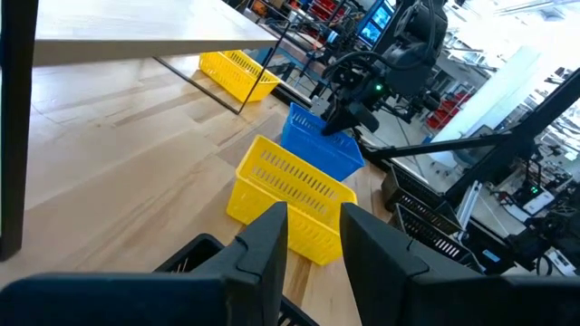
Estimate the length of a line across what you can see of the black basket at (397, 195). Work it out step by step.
Physical span ~ 16.9 cm
Edges: (384, 182), (457, 231)
Apparent span = sqrt((457 - 384)**2 + (231 - 182)**2) = 88 px
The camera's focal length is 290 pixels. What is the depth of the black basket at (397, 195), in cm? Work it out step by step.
Depth = focal length * physical span / apparent span = 290 * 16.9 / 88 = 55.7 cm
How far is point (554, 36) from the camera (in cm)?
291.2
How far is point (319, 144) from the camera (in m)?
0.476
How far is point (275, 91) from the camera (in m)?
0.757
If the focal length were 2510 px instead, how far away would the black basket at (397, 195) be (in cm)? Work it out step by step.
Depth = focal length * physical span / apparent span = 2510 * 16.9 / 88 = 482.0 cm
